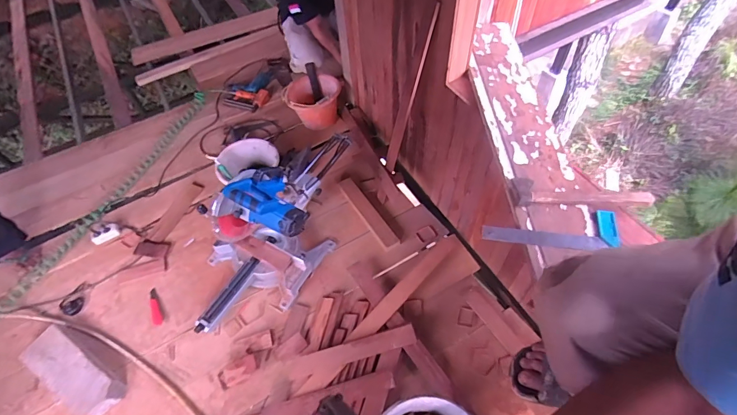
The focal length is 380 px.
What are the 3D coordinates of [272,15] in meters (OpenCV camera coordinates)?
(-0.589, -1.175, 2.360)

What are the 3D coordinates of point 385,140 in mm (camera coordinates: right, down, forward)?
(87, -340, 1959)

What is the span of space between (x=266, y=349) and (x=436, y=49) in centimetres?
123.0

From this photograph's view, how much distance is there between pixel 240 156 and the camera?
5.882 feet

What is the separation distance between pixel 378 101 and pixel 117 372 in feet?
5.035

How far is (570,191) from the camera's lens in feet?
3.095

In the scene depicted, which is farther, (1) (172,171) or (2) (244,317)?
(1) (172,171)

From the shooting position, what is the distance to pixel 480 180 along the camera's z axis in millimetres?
1373

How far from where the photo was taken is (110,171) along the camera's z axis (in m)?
1.929

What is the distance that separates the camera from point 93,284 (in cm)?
159.7

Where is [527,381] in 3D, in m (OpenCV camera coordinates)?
(0.302, 0.331, 0.721)

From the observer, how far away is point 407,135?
1673mm

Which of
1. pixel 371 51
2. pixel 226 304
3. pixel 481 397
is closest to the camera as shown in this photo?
pixel 481 397

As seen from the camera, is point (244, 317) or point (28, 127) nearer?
point (244, 317)

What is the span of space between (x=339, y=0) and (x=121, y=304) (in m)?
1.578

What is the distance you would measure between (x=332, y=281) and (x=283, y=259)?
0.718 feet

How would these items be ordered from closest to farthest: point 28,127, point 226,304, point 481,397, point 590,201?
point 590,201
point 481,397
point 226,304
point 28,127

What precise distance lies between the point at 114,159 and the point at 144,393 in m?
1.183

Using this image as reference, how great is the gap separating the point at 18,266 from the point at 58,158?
0.593m

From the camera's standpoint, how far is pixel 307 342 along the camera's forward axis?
1433 mm

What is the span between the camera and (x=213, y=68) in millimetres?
2317

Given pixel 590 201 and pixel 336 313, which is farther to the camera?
pixel 336 313

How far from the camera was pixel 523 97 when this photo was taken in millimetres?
1167
